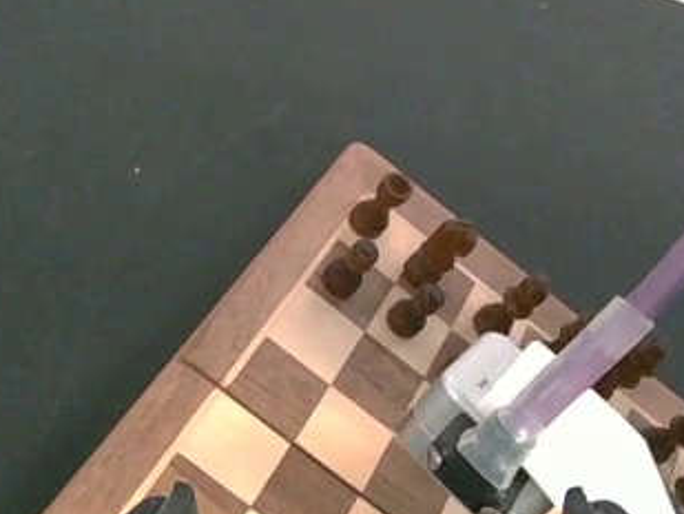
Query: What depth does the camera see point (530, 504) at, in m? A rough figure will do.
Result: Approximately 0.20m.
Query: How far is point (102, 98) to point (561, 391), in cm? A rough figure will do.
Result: Approximately 26cm.
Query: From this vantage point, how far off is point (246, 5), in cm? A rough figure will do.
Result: Approximately 45cm.
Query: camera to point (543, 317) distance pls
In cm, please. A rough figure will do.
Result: Approximately 40cm.
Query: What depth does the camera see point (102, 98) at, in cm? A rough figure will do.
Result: Approximately 38cm.
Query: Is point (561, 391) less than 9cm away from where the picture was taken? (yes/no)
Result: No.
